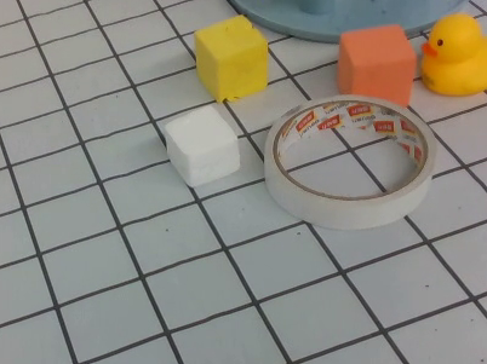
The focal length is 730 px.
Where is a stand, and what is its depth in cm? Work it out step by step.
Pixel: (330, 27)
Opposite edges: (239, 12), (452, 12)
Apparent size = 452 - 239 = 213 px
Physical size: about 14.4 cm
Distance = focal length * physical size / apparent size = 730 * 14.4 / 213 = 49.4 cm
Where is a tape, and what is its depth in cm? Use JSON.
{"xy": [347, 160], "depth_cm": 42.9}
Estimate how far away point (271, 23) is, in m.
0.514
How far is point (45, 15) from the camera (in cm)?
56.6
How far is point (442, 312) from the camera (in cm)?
35.7
